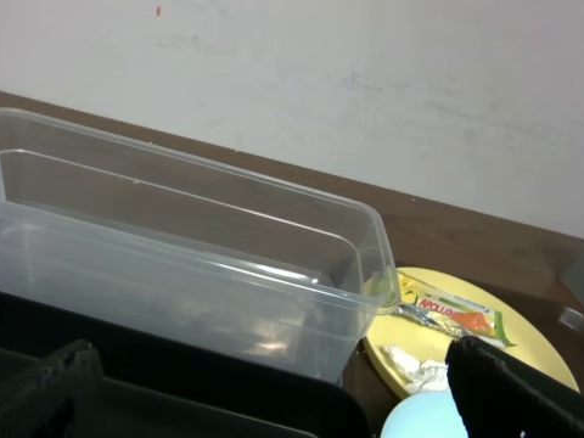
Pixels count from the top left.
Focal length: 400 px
I want to know how far pixel (202, 414) is from the camera.
Answer: 0.246 m.
Quick one: depth of pixel (533, 141)?
Answer: 0.594 m.
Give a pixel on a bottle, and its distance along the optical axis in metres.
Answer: This image doesn't seem to have a bottle in it.
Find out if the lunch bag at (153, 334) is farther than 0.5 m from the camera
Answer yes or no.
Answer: I don't see any lunch bag in this image.
Give the pixel coordinates of any tub.
Answer: (123, 243)
Where in the image do you see the plate, and how far from the camera (in metres)?
Answer: (532, 344), 0.372 m
